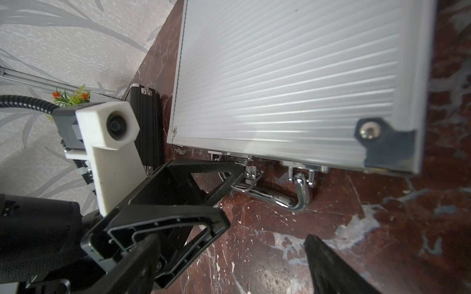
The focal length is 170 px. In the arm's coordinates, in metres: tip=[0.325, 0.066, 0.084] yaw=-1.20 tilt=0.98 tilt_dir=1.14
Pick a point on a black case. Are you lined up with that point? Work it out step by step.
Black case: at (143, 97)
Spot straight below the gripper: (292, 220)
Offset right in the picture ≈ -0.300 m
Offset up in the picture ≈ 0.196 m
Picture right, in the arm's axes = (cos(yaw), sin(yaw)) = (cos(-1.20), sin(-1.20)) = (0.362, -0.932)
Picture up, in the arm's axes = (-sin(yaw), cos(yaw)) = (0.932, 0.362)
Move = offset right × picture right + offset up × picture up = -0.300 × (0.362, -0.932) + 0.196 × (0.932, 0.362) = (0.074, 0.351) m
New position = tip + move = (0.325, 0.066) + (0.074, 0.351) = (0.399, 0.417) m
Length of the move = √(0.074² + 0.351²) = 0.359 m
Lined up (within 0.02 m)? 0.359 ≥ 0.02, so no
